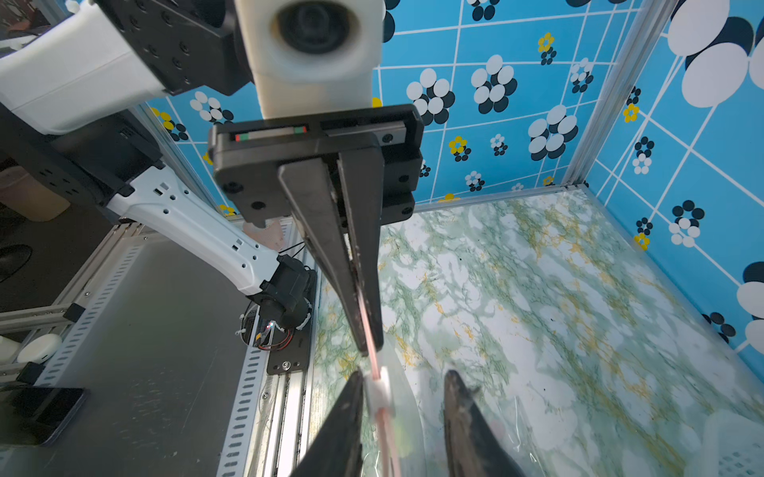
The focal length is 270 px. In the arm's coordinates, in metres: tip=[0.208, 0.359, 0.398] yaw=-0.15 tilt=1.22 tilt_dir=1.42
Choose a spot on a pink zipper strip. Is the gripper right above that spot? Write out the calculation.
Pink zipper strip: at (369, 338)
Spot straight below the gripper: (399, 474)
Error right in the image ≈ -0.013 m
Error up in the image ≈ 0.017 m
Image right, in the arm's axes = (cos(yaw), sin(yaw)) = (cos(-0.15), sin(-0.15)) = (0.989, -0.149)
Image up, in the arm's axes = (-sin(yaw), cos(yaw)) = (0.149, 0.989)
Move = error right × image right + error up × image up = -0.013 × (0.989, -0.149) + 0.017 × (0.149, 0.989) = (-0.010, 0.019) m
Target = tip + move = (0.208, 0.359) + (-0.010, 0.019) = (0.198, 0.378) m
Length of the move = √((-0.010)² + 0.019²) = 0.021 m
Lined up (within 0.02 m)? 0.021 ≥ 0.02, so no
